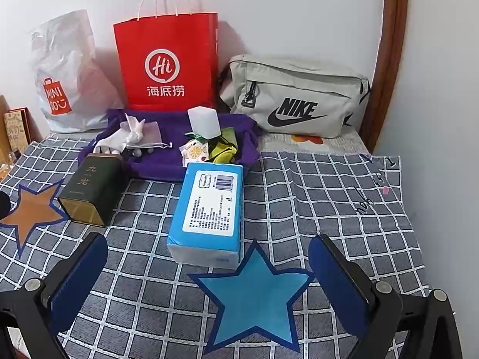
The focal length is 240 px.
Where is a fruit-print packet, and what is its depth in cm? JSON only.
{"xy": [193, 150], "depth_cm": 46.5}
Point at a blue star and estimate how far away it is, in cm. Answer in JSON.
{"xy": [254, 298], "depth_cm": 26.5}
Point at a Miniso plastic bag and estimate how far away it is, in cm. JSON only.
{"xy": [61, 78], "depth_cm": 45.7}
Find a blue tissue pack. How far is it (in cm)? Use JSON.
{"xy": [210, 209], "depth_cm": 31.4}
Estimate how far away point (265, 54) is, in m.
0.580
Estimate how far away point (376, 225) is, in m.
0.330
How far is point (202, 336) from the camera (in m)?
0.230
